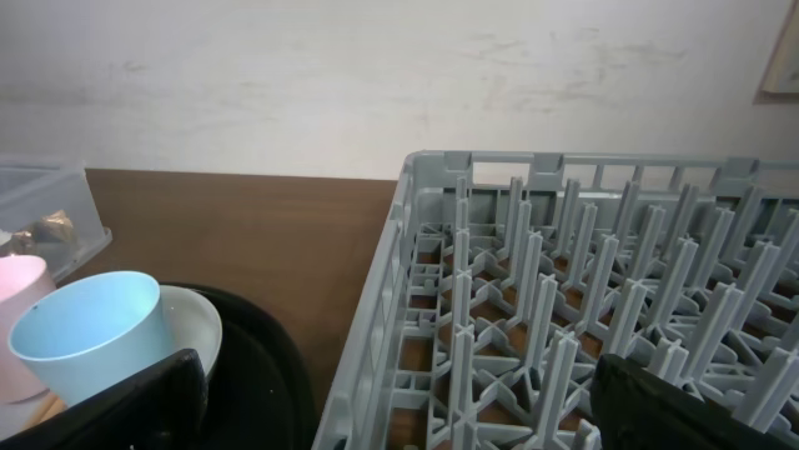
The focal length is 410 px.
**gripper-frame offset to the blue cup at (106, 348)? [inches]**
left by 6.1 in / down by 3.1 in / forward by 3.7 in

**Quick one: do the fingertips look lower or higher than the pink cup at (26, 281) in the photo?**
lower

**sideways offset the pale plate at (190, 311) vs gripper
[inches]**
left by 7.3 in

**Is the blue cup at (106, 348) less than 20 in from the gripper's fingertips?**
yep

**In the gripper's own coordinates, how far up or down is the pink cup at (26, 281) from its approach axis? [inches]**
down by 3.3 in

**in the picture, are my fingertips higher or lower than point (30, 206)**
lower

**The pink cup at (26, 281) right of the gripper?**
nope

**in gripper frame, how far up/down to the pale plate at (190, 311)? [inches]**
down by 5.9 in

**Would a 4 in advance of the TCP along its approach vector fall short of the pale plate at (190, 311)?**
yep

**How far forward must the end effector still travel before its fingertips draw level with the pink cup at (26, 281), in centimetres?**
16.8 cm

